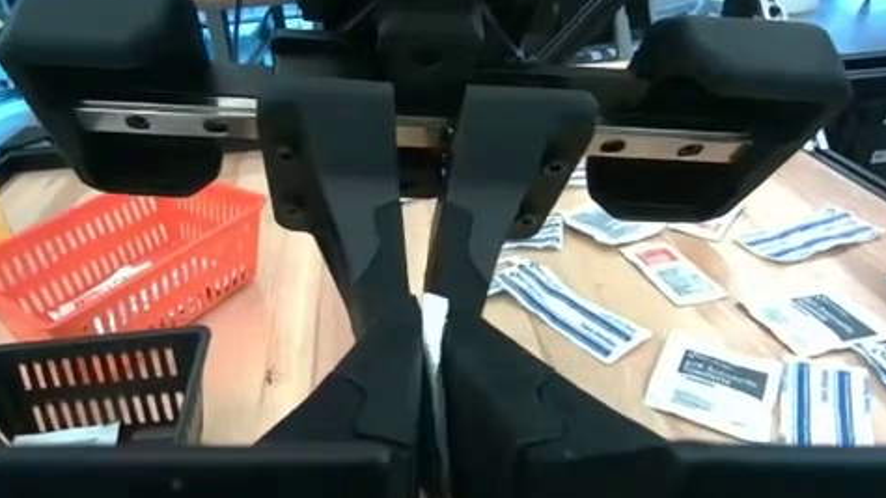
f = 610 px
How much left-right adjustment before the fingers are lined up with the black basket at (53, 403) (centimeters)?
left by 16.3 cm

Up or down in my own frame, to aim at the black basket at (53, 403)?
down

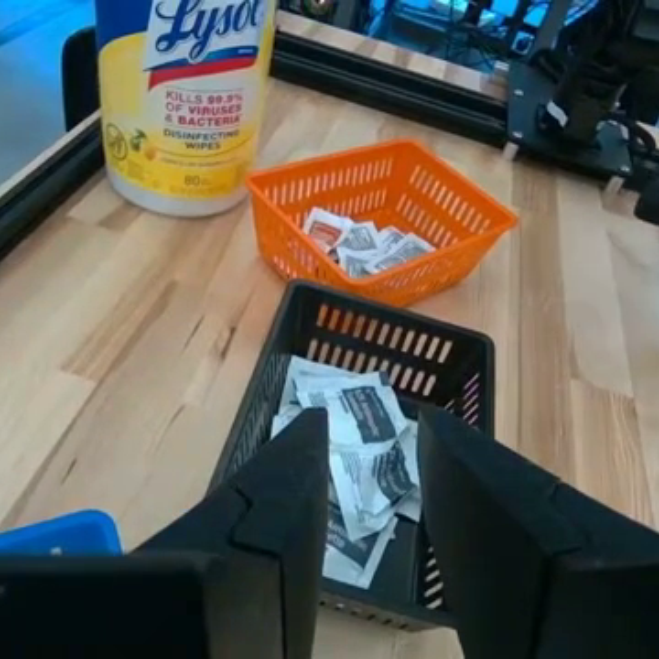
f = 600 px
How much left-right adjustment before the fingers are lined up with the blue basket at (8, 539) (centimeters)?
left by 11.4 cm

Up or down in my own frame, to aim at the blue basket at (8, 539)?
down

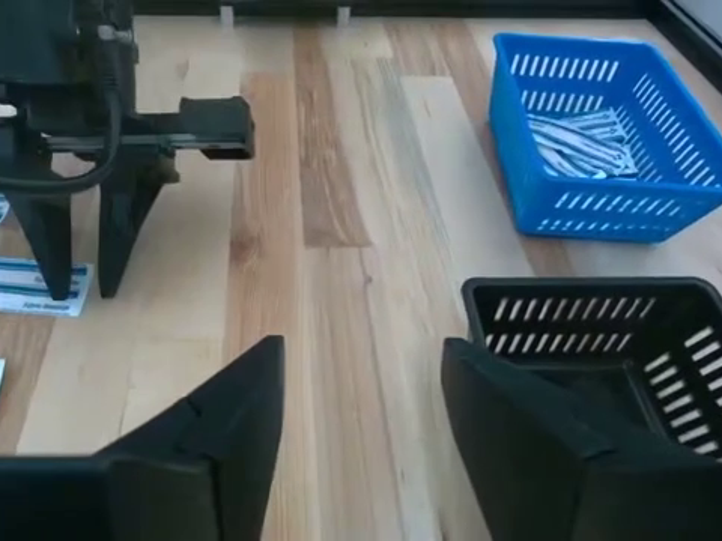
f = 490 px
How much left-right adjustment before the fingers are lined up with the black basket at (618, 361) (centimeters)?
right by 14.0 cm

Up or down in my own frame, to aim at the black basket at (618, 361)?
down

